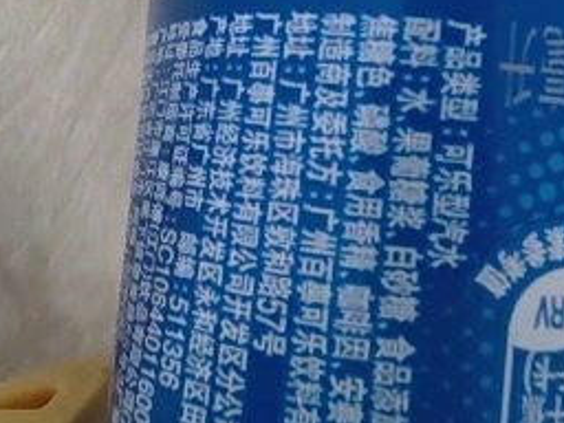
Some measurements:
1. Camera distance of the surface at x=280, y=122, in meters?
0.061 m
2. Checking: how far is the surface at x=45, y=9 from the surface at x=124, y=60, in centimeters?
1.7 cm
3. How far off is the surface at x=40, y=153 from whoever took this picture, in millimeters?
142 mm
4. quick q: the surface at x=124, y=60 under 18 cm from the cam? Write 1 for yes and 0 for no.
1
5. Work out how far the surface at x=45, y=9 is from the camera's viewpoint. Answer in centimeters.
14.0 cm
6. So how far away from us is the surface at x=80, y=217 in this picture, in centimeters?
14.0 cm
